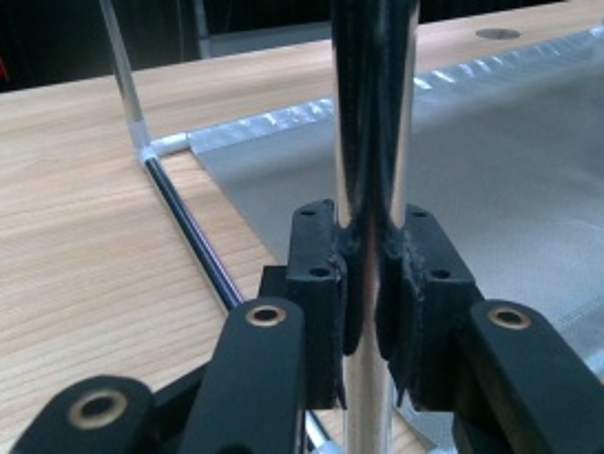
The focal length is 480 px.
> depth from camera for point (474, 129)
approx. 33.4 centimeters
> How far from the camera would you say point (549, 47) is?
approx. 47.9 centimeters
> Of point (363, 255) and point (85, 313), which one is farther from the camera?
point (85, 313)
> Which is farther away in this picture, point (363, 291) or point (286, 426)?
point (363, 291)
> Camera-to-point (171, 242) range?
approx. 24.6 centimeters
> Point (474, 129) from point (171, 242), distance?
approx. 22.2 centimeters
